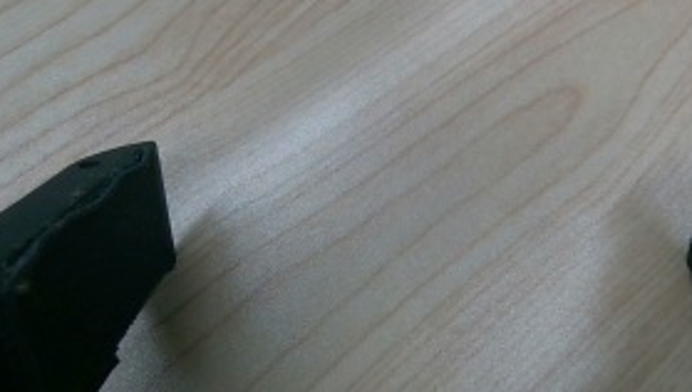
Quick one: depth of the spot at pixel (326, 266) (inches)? The depth is 3.8 inches.
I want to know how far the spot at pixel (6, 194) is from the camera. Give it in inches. Roughly 4.2 inches.
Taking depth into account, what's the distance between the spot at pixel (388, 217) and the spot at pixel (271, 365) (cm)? Estimated: 3.3 centimeters.
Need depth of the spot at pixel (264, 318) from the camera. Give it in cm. The spot at pixel (264, 318) sits about 9.5 centimeters away.
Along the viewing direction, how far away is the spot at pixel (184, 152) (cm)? 10.8 centimeters.
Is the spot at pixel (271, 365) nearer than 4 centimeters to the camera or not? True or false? False.
